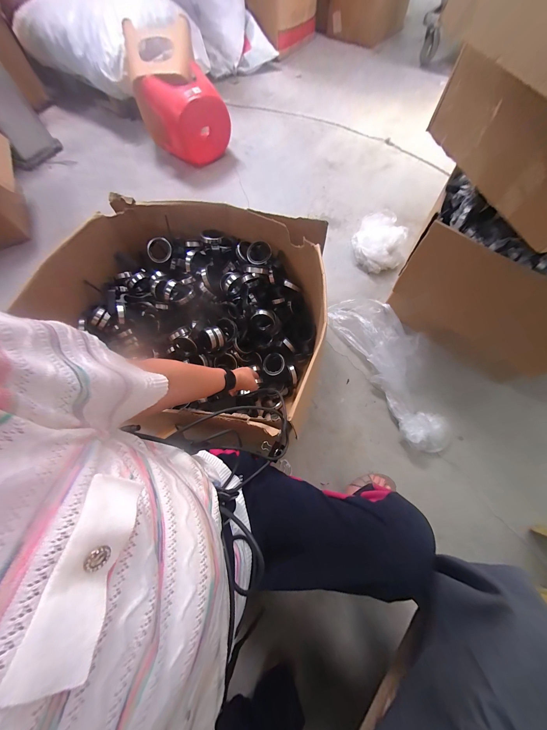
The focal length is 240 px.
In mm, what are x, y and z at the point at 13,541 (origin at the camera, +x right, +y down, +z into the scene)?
(-120, 82, 113)

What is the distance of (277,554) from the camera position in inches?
13.19

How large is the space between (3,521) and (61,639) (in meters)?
0.058

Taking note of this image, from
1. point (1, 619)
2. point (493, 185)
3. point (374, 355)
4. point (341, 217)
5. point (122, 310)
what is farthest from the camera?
point (341, 217)

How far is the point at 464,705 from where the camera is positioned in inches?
8.48

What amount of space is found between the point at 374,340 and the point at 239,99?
2156 mm

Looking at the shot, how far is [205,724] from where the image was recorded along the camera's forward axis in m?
0.202

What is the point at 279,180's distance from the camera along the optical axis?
4.019 feet

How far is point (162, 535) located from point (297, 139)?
1855 mm

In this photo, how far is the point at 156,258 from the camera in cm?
73.8

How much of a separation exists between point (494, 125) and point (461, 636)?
0.821 meters

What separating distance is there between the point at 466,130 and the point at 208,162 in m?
1.278

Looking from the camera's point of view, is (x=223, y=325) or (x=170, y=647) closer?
(x=170, y=647)

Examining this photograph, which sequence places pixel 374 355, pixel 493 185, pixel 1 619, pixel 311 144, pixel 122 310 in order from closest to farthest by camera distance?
pixel 1 619 < pixel 493 185 < pixel 122 310 < pixel 374 355 < pixel 311 144

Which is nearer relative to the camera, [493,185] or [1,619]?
[1,619]

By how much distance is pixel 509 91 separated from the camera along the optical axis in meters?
0.445

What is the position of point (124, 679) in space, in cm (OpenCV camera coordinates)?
(-8.2, 17.3, 13.5)

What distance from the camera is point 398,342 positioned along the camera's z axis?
0.777 m

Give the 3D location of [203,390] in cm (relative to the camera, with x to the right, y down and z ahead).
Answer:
(-12.9, 4.6, 45.1)

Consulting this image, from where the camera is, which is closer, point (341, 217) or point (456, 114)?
point (456, 114)

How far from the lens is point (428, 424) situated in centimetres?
69.0

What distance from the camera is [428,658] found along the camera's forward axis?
276 mm

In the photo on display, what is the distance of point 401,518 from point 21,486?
1.251 feet
